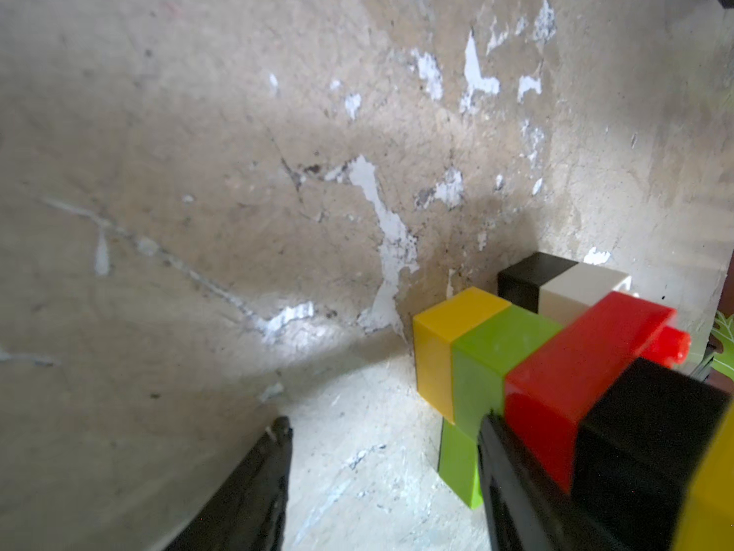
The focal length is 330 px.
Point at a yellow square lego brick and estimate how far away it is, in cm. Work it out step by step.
Position in the image: (444, 321)
Edge pixels: (421, 396), (473, 287)
Apparent span = √((473 − 421)² + (396 − 287)²) = 121 px
True span ≈ 4.3 cm
Depth = focal length × true span ÷ apparent span = 330 × 4.3 ÷ 121 = 11.7 cm
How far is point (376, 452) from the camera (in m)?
0.121
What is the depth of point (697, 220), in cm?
32.3
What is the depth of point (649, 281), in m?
0.271
